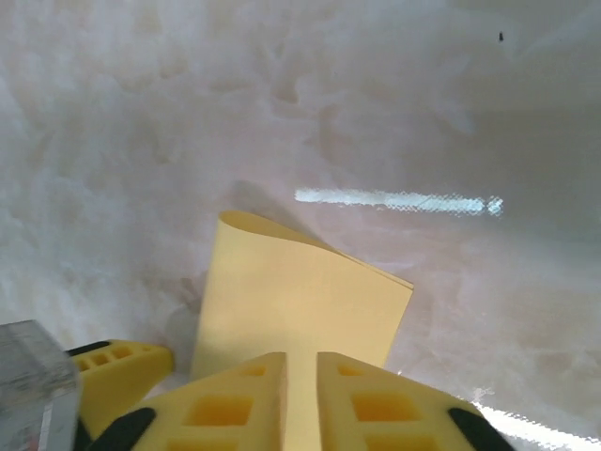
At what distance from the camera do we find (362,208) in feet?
0.470

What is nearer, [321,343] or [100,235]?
[321,343]

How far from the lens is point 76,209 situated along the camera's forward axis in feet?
0.829

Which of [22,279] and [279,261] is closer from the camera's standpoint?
[279,261]

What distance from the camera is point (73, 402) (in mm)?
110

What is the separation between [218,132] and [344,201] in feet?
0.238

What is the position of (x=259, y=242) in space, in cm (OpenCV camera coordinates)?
(-1.7, 0.5, 14.9)

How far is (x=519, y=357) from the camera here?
12.2 centimetres

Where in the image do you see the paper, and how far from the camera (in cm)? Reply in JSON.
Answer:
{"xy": [300, 296], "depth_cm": 15.4}

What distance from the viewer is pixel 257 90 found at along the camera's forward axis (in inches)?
6.32

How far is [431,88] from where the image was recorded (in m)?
0.124

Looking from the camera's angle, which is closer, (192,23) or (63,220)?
(192,23)

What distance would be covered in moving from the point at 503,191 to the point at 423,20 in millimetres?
63

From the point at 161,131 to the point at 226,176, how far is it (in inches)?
2.00

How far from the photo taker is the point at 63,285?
0.279 meters

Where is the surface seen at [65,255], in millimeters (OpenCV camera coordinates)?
(-174, 19, 271)

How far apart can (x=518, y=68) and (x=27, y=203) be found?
33.6cm

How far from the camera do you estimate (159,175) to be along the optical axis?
0.203 meters
